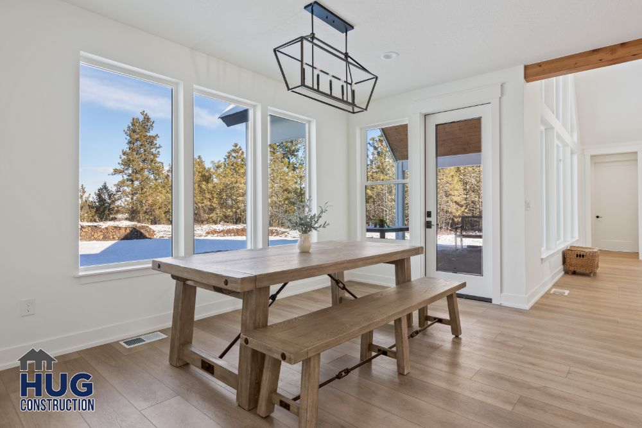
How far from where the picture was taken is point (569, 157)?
22.3ft

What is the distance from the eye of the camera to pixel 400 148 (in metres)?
4.93

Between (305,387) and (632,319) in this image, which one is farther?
(632,319)

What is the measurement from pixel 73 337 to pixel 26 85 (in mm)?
1851

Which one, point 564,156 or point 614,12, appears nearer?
point 614,12

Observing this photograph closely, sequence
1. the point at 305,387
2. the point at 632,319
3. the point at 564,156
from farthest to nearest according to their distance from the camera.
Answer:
1. the point at 564,156
2. the point at 632,319
3. the point at 305,387

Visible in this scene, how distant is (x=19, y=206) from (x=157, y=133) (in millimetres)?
1262

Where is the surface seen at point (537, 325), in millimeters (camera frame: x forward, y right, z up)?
(3221, 1967, -1014)

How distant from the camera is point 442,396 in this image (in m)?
2.01

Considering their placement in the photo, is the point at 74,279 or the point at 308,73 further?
the point at 308,73

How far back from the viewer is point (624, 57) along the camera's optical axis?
3.31m

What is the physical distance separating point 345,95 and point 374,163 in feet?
3.82

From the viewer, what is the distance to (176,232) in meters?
3.43

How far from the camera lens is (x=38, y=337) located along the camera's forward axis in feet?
8.27

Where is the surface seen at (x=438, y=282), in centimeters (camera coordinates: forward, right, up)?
(305, 101, -58)

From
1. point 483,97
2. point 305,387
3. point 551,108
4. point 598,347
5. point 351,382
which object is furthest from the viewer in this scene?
point 551,108

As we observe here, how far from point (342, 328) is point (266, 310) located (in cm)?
44

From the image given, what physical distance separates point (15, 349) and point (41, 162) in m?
1.31

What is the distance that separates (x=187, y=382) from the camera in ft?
7.22

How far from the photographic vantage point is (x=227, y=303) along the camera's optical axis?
3740mm

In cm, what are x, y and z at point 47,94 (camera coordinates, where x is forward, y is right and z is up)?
(259, -199, 87)

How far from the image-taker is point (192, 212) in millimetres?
3469

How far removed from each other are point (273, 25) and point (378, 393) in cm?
285
